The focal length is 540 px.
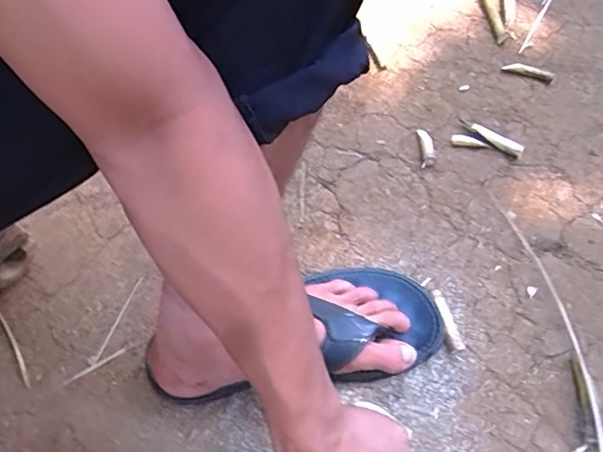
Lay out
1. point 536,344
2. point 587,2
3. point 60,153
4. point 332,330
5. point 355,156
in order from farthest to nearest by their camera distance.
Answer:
1. point 587,2
2. point 355,156
3. point 536,344
4. point 332,330
5. point 60,153

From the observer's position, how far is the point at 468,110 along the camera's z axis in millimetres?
673

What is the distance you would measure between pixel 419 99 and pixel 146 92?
510mm

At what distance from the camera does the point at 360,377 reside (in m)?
0.515

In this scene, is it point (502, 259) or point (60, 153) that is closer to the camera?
point (60, 153)

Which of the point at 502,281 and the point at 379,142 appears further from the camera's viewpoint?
the point at 379,142

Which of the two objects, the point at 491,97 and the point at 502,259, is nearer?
the point at 502,259

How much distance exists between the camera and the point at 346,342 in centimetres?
47.1

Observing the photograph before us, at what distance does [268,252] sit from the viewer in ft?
0.986

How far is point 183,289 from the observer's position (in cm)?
31.5

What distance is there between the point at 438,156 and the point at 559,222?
0.154 m

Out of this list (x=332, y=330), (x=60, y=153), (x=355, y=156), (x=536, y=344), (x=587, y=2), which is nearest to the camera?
(x=60, y=153)

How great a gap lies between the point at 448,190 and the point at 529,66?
0.229 metres

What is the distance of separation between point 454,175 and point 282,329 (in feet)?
1.239

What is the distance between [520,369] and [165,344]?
33.5 cm

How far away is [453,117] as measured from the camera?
667 mm

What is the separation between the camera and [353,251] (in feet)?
1.906

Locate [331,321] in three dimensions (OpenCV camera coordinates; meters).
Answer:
(0.027, 0.085, 0.478)

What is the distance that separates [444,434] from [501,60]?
0.485 metres

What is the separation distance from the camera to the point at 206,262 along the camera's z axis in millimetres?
288

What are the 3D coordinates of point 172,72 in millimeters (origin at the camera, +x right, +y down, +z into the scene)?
(-57, -68, 238)

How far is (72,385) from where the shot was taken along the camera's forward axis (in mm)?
534

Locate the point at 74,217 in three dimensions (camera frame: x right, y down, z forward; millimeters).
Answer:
(-253, -10, 608)
